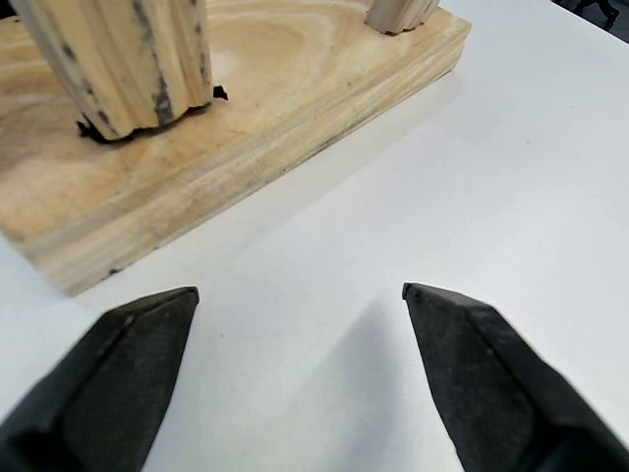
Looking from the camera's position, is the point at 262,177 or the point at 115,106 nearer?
the point at 115,106

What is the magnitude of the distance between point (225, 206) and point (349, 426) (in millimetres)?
96

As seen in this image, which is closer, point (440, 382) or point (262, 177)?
point (440, 382)

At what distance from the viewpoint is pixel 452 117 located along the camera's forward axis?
0.605ft

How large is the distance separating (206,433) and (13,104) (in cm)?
12.9

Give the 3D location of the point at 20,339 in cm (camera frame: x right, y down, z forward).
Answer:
(-9.2, 2.4, 9.4)

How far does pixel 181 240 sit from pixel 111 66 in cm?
5.9

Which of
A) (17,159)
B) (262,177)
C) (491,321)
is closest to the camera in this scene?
(491,321)

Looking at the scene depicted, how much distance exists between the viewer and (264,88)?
126 mm

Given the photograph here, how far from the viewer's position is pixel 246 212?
0.13 m

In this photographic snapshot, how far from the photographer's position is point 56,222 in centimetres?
8.3

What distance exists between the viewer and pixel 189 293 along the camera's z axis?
89 mm

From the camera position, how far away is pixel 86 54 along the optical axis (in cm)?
7.6

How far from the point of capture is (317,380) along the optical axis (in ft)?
0.33

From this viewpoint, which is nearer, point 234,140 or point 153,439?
point 153,439

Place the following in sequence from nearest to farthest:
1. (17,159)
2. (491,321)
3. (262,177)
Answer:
(491,321), (17,159), (262,177)

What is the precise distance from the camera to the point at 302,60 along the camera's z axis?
14.0cm

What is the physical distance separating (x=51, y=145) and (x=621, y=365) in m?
0.23

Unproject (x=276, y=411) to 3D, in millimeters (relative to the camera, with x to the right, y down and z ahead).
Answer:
(-10, 47, 95)

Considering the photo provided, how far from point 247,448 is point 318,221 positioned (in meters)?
0.09

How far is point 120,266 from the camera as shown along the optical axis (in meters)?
0.11

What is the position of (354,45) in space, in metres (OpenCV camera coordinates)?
(0.023, -0.111, 0.153)
